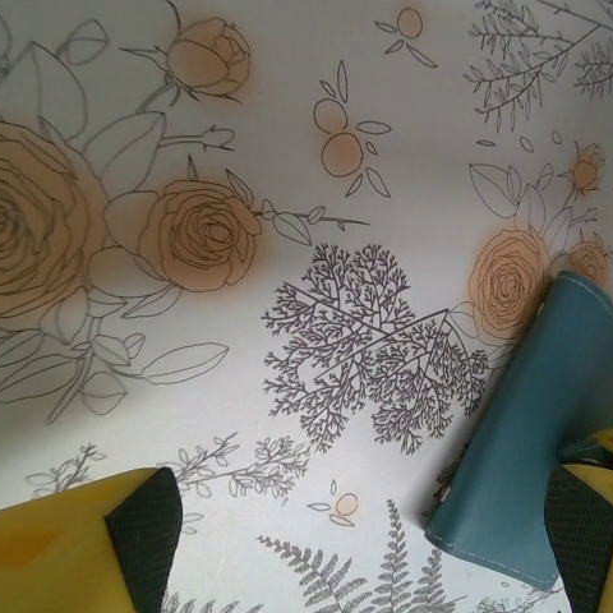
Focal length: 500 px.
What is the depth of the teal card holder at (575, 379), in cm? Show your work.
Physical size ≈ 10.5 cm
Edges: (485, 566), (611, 302)
Apparent size = √((611 − 485)² + (566 − 302)²) = 293 px
Depth = focal length × physical size / apparent size = 500 × 10.5 / 293 = 17.9 cm
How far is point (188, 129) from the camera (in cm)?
11.2
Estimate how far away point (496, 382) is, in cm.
17.7
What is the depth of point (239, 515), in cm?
13.3
